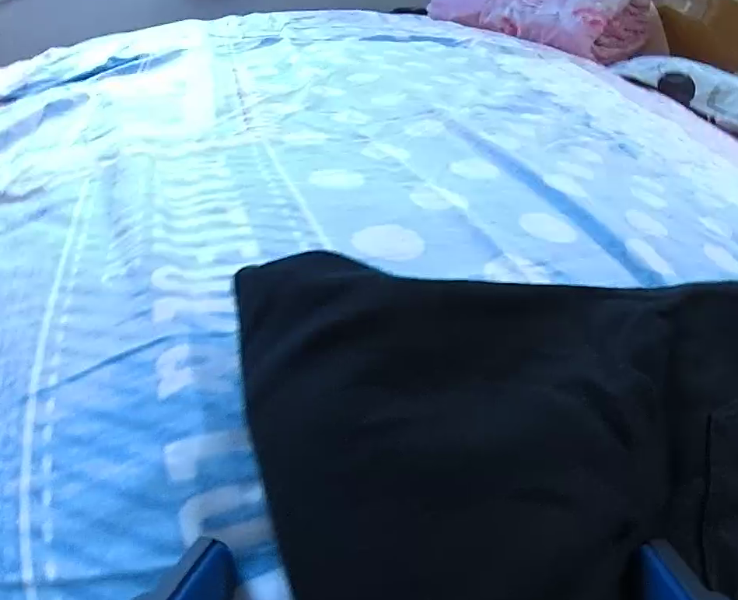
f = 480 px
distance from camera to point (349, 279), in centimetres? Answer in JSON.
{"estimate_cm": 13.0}
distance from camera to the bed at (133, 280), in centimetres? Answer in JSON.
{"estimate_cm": 18.5}
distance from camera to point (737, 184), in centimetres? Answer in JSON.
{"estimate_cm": 40.7}
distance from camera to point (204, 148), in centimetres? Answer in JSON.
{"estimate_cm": 29.9}
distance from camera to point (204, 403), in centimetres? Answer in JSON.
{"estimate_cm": 13.7}
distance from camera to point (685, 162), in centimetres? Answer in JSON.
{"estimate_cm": 42.6}
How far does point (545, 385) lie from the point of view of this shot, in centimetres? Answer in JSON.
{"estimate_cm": 11.0}
